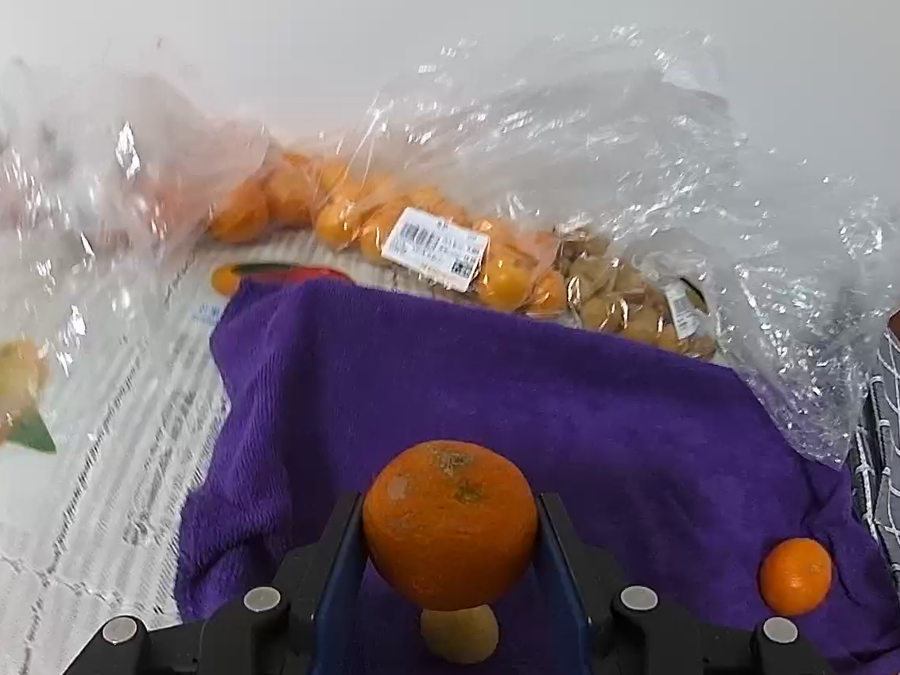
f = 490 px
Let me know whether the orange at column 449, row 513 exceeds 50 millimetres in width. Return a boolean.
false

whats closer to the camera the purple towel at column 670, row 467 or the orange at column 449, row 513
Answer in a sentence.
Weighing the purple towel at column 670, row 467 against the orange at column 449, row 513 for camera distance, the nearer is the orange.

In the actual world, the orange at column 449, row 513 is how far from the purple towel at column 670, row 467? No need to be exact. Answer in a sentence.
The vector from the orange at column 449, row 513 to the purple towel at column 670, row 467 has a length of 7 inches.

